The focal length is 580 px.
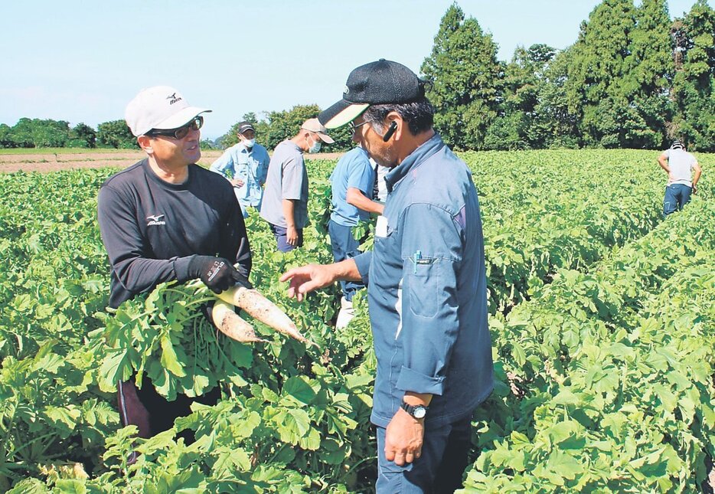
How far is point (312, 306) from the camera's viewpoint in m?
5.82

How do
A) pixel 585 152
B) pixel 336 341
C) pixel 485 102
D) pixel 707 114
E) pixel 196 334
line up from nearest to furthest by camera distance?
pixel 196 334
pixel 336 341
pixel 585 152
pixel 707 114
pixel 485 102

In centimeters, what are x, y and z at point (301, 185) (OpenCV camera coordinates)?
(-58, -64, 604)

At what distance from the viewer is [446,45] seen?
71.2 m

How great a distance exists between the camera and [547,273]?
731 cm

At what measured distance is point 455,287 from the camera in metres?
2.03

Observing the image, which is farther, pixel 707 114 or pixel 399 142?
pixel 707 114

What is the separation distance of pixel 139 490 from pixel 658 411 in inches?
97.6

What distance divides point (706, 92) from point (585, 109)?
11.2 meters

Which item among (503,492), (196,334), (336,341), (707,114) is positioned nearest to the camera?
(503,492)

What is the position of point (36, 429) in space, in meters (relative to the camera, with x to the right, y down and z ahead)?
(-1.57, 0.89, 2.83)

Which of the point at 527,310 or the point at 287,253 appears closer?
the point at 527,310

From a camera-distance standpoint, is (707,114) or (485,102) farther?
(485,102)

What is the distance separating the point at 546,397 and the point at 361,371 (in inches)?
38.6

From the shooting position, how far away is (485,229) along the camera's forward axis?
680cm

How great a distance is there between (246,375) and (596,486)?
1.69m

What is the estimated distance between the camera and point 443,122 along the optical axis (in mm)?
66375

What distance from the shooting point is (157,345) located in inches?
95.1

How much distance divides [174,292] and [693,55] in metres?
67.2

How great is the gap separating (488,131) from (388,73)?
2536 inches

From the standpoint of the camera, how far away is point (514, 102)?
213 ft

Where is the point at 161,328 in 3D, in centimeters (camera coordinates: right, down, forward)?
(-82, 34, 243)

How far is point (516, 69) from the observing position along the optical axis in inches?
2694
